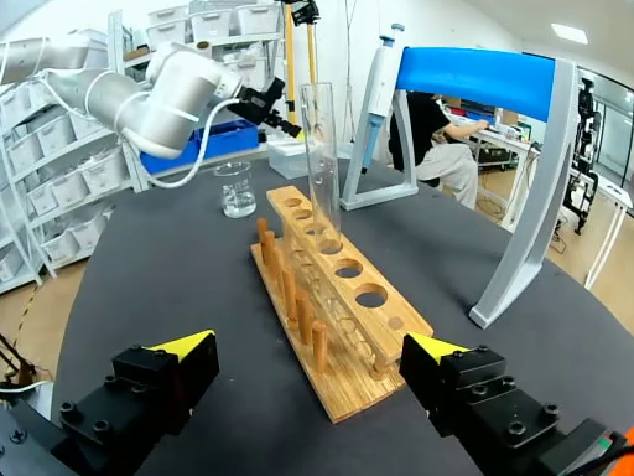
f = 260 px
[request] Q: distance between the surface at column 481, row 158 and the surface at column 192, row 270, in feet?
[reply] Approx. 11.1 ft
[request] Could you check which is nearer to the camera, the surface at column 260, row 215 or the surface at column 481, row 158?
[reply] The surface at column 260, row 215
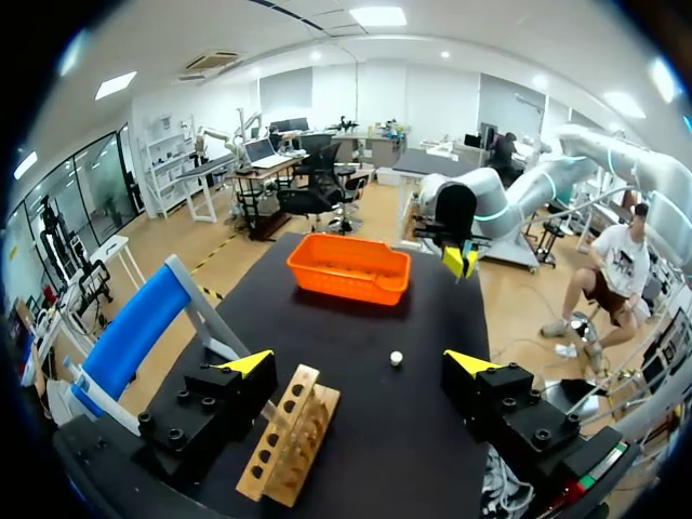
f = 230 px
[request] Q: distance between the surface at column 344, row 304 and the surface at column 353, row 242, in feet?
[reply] Approx. 0.6 ft
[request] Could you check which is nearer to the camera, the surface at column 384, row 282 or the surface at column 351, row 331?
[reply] The surface at column 351, row 331
